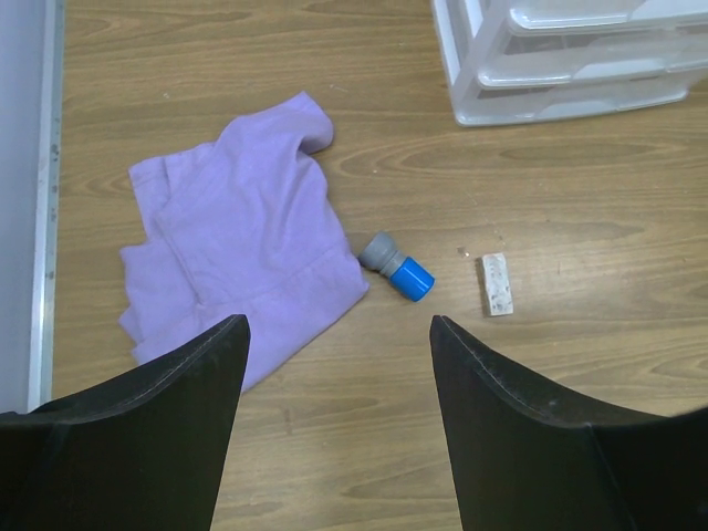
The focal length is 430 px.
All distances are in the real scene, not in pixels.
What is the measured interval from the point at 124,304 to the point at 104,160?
134 mm

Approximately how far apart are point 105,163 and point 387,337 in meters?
0.301

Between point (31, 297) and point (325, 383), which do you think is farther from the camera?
point (31, 297)

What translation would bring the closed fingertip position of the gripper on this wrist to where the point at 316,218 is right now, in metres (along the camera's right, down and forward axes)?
(-0.026, -0.061, 0.199)

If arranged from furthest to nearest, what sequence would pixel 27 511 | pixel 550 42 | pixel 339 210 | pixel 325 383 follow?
pixel 339 210, pixel 325 383, pixel 550 42, pixel 27 511

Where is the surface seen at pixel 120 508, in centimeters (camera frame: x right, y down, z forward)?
(-4.0, 4.0, 7.2)

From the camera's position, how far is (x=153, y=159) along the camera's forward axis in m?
0.385

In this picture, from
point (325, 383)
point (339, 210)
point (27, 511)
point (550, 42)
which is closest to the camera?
point (27, 511)

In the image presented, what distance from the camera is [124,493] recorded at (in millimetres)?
72

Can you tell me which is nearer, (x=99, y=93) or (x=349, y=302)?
(x=349, y=302)

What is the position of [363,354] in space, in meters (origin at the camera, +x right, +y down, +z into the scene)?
(0.006, 0.073, 0.376)

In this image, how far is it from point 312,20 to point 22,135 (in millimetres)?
300

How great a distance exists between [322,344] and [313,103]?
22.1 centimetres

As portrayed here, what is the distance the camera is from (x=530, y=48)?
0.311 metres

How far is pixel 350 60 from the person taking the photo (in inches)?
16.48

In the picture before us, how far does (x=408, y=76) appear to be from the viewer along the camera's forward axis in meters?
0.419

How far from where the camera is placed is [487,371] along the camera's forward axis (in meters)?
0.095

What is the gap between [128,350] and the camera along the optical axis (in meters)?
0.368

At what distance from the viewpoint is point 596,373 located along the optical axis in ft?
1.256

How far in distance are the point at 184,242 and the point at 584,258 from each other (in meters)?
0.355

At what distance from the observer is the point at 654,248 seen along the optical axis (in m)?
0.403

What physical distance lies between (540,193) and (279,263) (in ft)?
0.826

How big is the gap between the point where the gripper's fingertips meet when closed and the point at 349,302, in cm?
21.0

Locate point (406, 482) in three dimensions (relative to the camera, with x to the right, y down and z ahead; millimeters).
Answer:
(42, 178, 362)

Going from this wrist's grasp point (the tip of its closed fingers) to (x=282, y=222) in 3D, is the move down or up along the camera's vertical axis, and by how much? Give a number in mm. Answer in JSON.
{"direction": "up", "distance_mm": 57}

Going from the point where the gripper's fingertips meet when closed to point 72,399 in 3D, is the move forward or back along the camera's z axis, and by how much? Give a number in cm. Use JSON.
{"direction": "back", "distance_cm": 7.0}
